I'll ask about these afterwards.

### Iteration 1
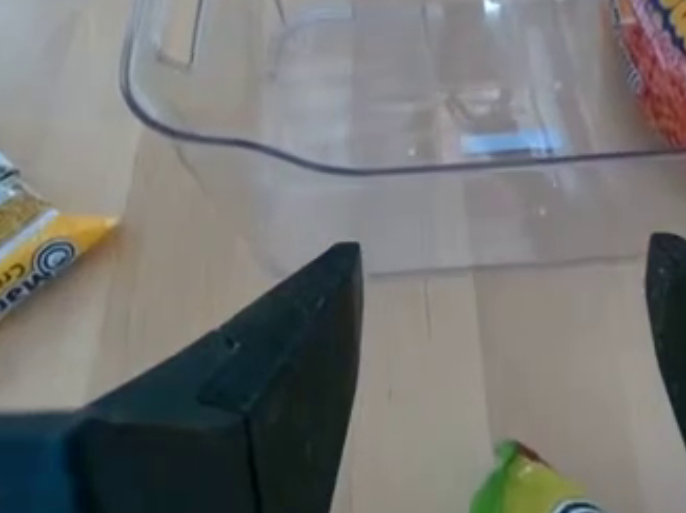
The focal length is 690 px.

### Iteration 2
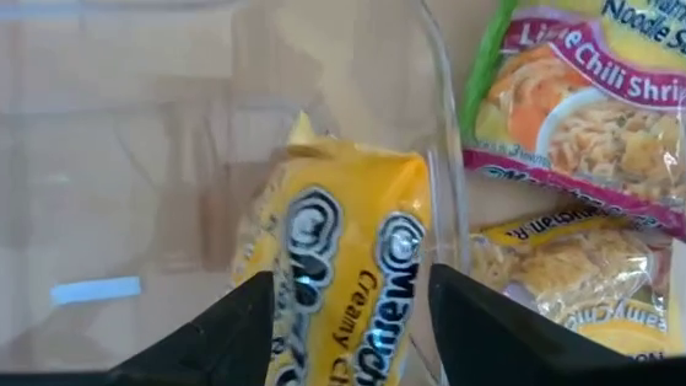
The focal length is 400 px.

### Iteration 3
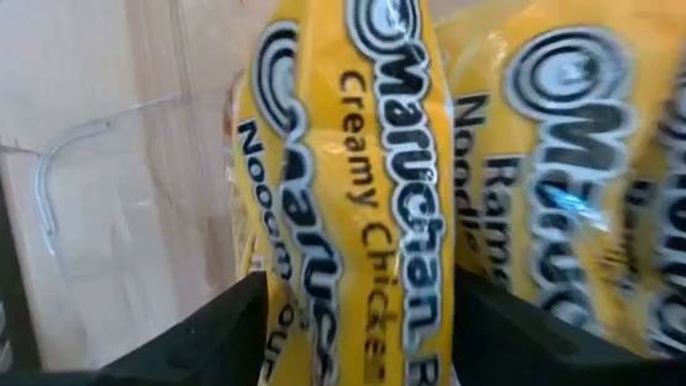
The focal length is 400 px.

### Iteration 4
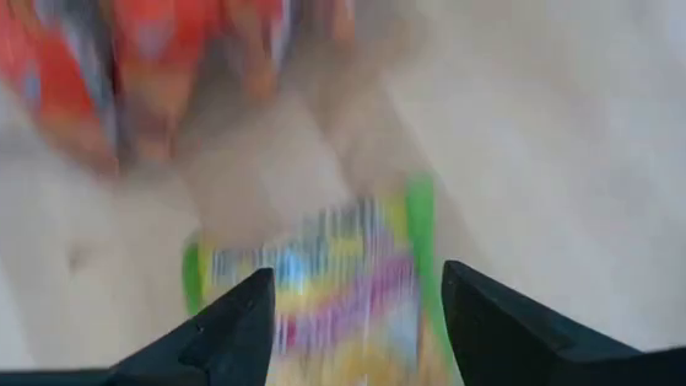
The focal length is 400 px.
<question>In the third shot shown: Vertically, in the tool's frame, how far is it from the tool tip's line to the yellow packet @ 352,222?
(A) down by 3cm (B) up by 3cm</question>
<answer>B</answer>
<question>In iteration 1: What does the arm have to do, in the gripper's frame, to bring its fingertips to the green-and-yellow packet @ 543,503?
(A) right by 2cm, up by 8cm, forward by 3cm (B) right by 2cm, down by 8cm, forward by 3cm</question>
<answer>B</answer>
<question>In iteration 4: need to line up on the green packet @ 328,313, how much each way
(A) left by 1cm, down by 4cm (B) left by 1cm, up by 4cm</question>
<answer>A</answer>
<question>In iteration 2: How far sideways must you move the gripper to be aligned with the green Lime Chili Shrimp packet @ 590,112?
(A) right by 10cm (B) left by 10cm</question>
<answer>A</answer>
